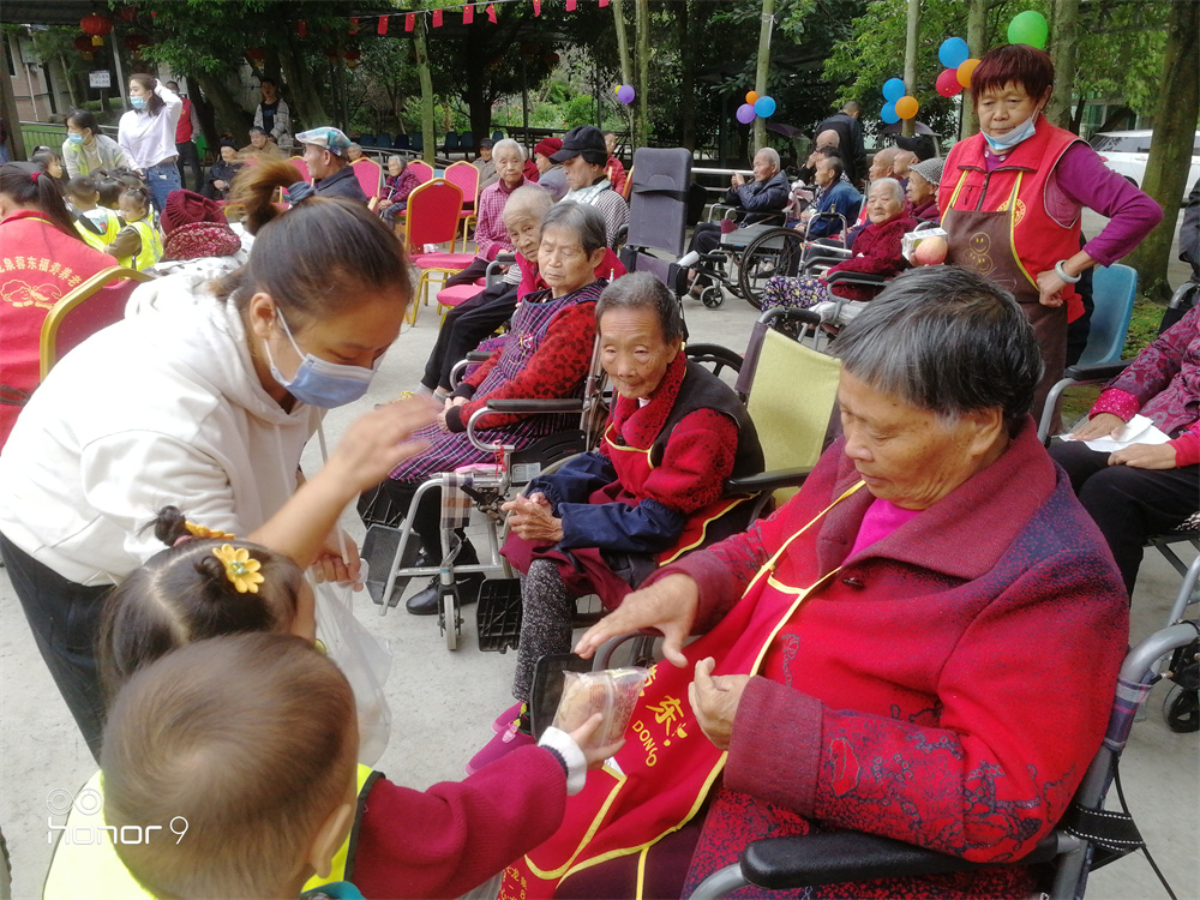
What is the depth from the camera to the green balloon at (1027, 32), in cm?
552.7
